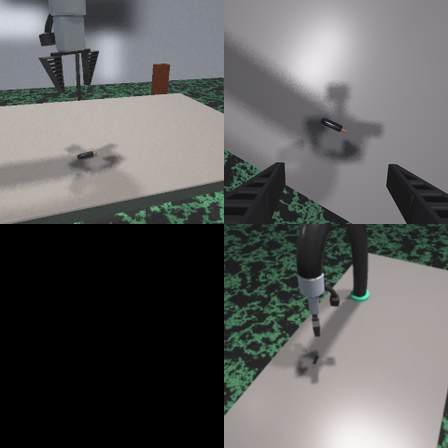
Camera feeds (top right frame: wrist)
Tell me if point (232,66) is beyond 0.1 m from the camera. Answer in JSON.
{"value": true}

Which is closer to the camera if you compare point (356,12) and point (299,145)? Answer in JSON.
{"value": "point (356,12)"}

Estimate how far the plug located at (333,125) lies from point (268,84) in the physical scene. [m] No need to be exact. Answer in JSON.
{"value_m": 0.13}

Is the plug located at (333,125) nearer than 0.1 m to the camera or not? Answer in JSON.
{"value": false}

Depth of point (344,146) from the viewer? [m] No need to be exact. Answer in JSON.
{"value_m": 0.27}

